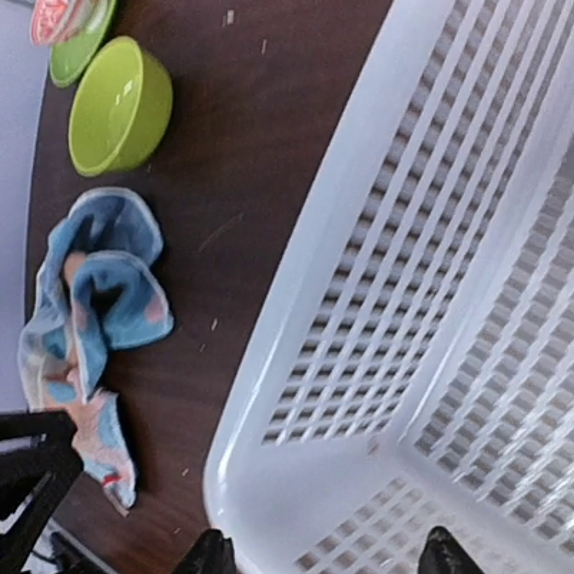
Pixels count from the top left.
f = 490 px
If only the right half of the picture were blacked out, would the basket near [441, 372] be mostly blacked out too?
yes
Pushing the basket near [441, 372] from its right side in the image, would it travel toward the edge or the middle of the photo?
the middle
